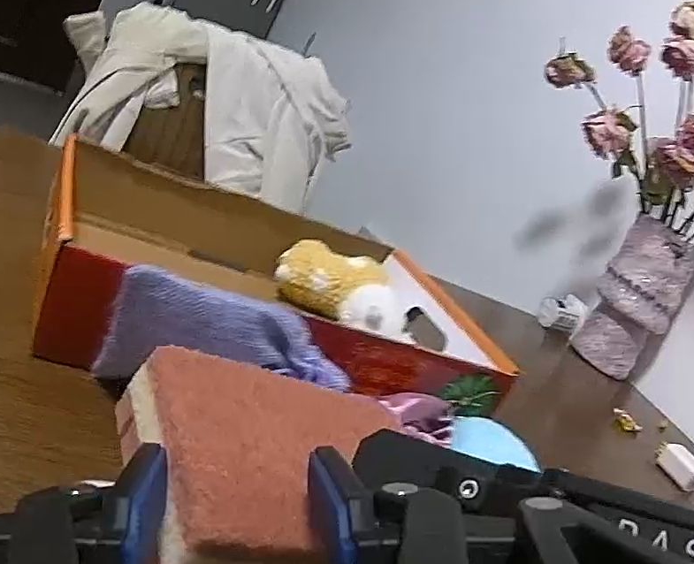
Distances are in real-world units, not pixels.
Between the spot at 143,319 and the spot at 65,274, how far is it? 6 centimetres.
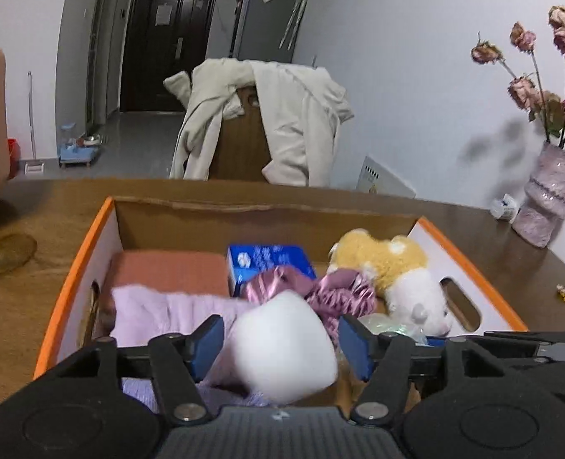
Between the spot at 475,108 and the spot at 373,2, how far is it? 98 centimetres.
